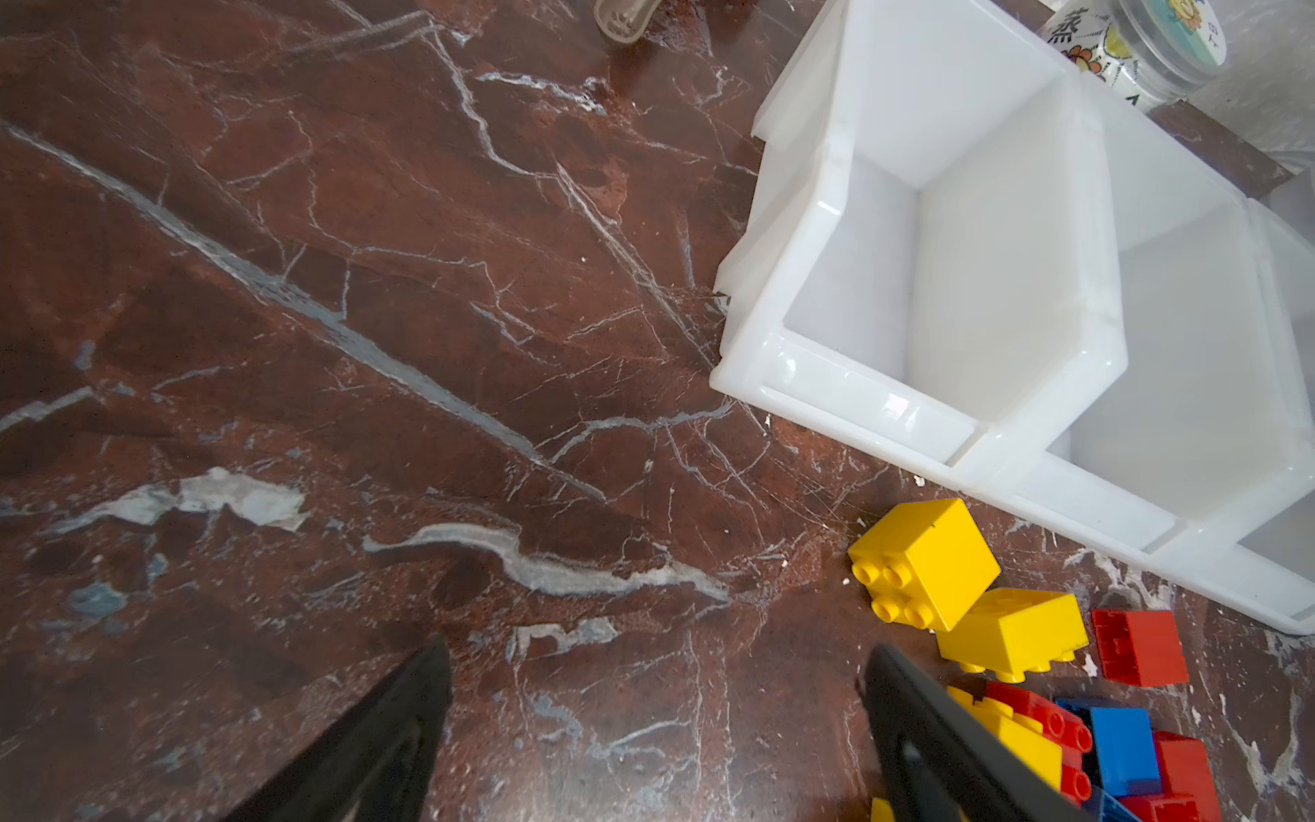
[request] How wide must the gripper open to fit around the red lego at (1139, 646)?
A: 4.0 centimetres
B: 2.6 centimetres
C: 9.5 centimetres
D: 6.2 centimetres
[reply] A: 4.0 centimetres
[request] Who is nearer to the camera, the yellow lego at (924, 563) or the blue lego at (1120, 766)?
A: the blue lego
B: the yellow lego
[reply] B: the yellow lego
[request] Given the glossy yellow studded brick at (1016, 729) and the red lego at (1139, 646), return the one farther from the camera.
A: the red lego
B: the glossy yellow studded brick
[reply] A: the red lego
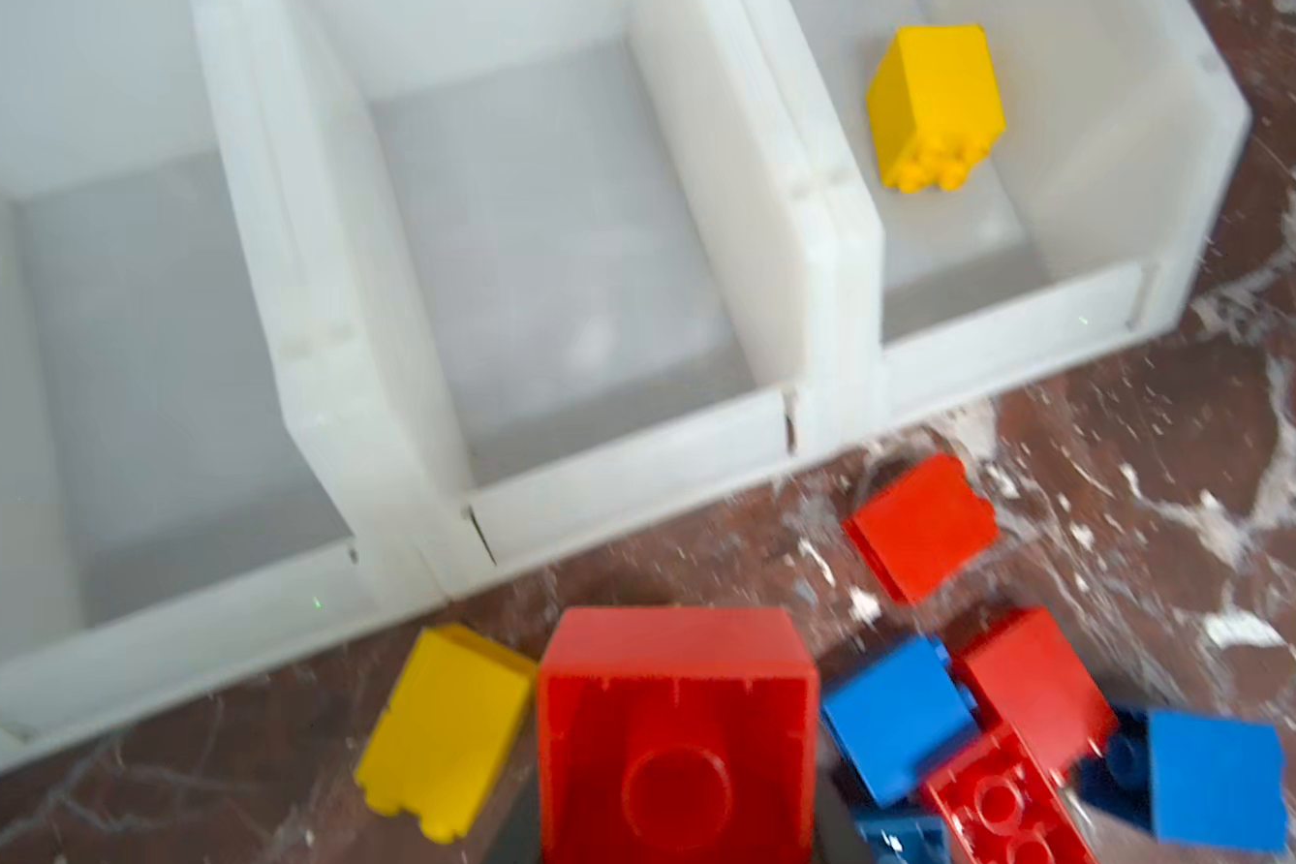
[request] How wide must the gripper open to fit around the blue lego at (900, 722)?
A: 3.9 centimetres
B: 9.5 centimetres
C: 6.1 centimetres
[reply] A: 3.9 centimetres
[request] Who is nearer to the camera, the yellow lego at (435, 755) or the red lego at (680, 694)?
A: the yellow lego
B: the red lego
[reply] B: the red lego
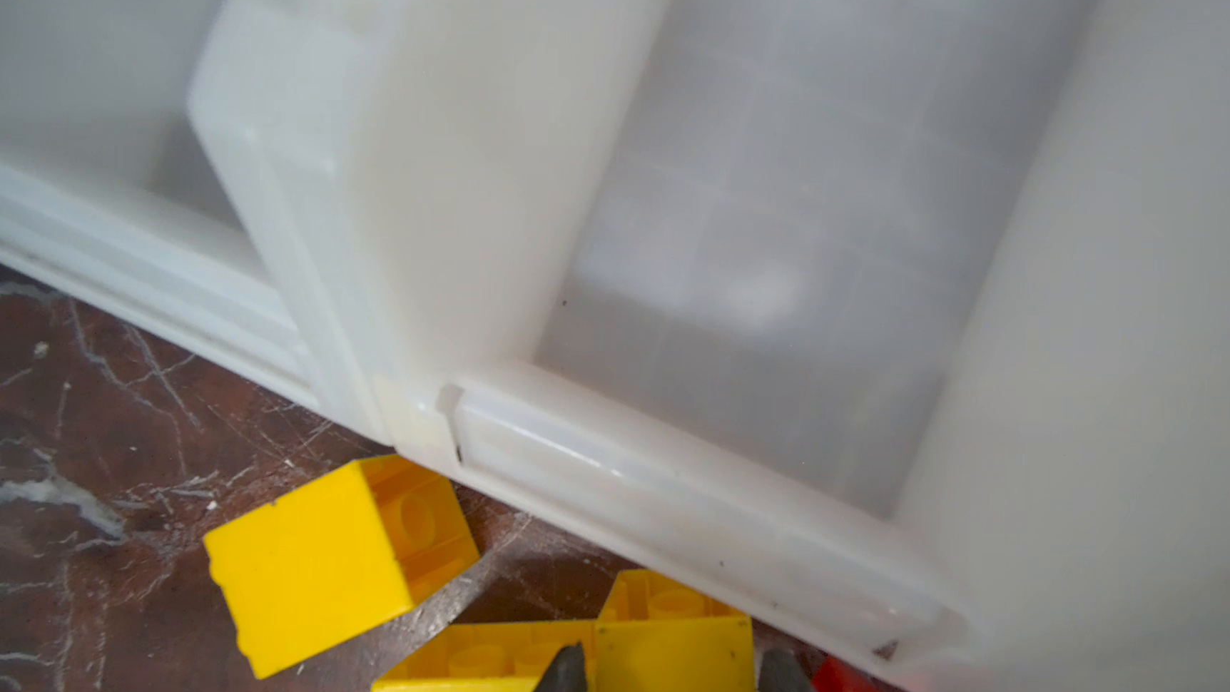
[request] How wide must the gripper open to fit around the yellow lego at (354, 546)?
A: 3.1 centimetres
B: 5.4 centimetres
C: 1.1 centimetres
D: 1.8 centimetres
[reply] A: 3.1 centimetres
